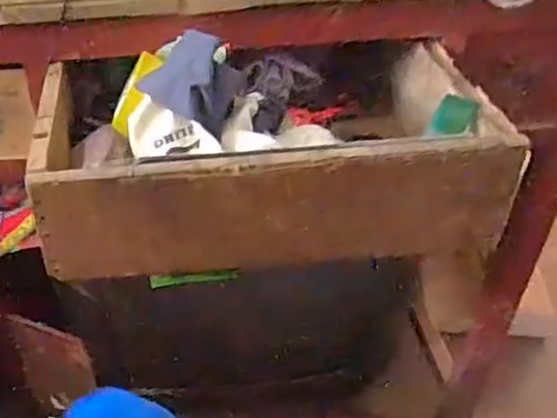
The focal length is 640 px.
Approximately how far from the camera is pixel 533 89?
0.80m

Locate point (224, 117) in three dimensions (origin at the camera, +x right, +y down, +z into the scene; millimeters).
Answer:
(-50, -79, 568)

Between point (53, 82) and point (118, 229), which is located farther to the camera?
point (53, 82)

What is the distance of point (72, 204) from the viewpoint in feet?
1.73

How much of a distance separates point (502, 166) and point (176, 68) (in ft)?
0.94

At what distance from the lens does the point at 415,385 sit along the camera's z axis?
1.14 meters

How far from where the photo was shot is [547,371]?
123.7cm

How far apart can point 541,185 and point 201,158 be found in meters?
0.49

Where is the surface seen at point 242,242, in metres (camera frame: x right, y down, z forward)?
(-0.035, 0.032, 0.585)

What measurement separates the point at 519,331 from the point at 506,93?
25.63 inches

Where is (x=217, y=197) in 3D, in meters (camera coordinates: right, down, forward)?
(-0.054, -0.009, 0.546)

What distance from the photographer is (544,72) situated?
0.78 m

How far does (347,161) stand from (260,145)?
0.246 feet

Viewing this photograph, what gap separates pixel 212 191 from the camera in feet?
1.78

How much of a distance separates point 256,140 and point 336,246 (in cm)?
12.8

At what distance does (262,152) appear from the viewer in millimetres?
533

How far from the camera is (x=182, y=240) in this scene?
1.883ft

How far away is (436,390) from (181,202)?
763 mm

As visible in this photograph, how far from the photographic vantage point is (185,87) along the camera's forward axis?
54.9cm
